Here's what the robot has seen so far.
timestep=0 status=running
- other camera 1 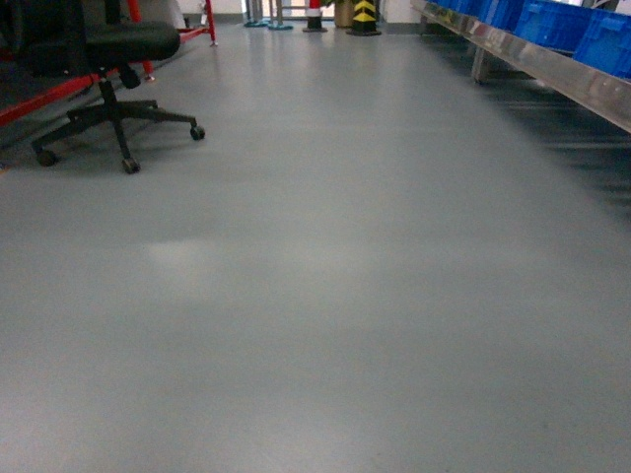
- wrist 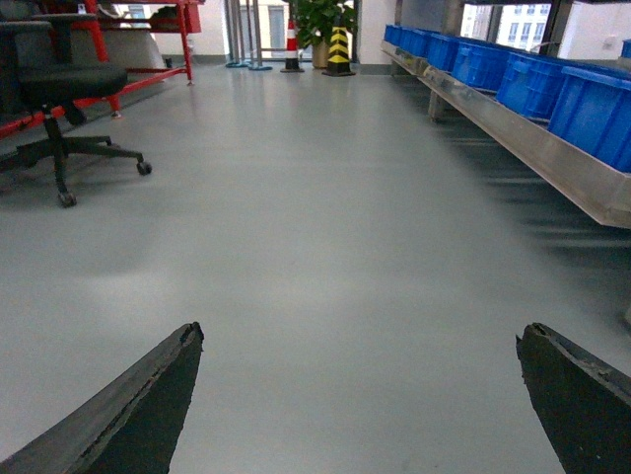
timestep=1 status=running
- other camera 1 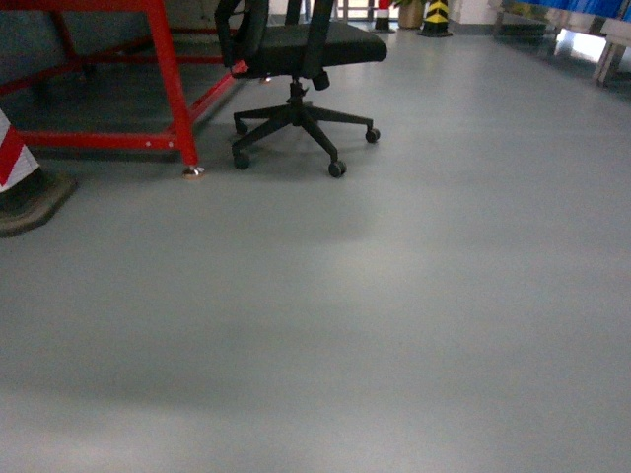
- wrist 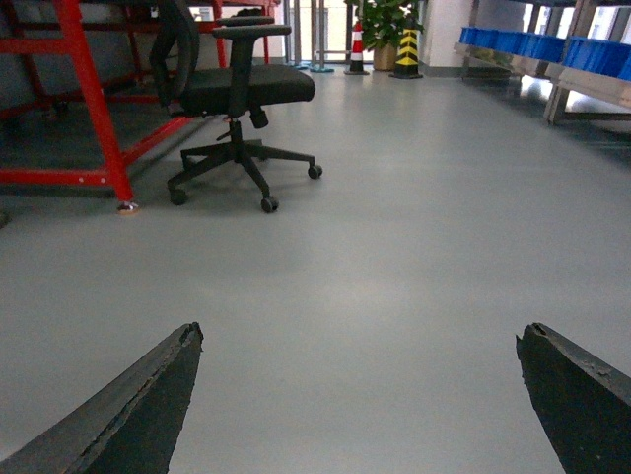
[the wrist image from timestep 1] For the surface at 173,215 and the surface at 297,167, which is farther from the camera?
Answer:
the surface at 297,167
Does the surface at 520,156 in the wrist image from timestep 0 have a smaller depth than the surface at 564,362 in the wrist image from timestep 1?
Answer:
no
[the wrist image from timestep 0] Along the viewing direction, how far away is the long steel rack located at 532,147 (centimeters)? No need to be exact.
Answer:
about 107 cm
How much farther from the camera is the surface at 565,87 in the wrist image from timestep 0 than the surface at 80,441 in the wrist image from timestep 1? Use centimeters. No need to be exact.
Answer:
93 cm
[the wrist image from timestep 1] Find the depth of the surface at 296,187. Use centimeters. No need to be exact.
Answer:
about 167 cm
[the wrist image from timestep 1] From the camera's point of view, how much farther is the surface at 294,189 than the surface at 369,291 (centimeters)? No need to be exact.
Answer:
about 59 cm
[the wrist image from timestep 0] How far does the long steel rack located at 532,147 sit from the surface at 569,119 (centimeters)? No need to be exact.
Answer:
about 11 cm
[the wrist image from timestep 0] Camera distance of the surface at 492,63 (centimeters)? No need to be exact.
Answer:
about 153 cm
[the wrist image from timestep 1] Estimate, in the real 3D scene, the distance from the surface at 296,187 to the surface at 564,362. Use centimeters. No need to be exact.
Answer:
about 162 cm
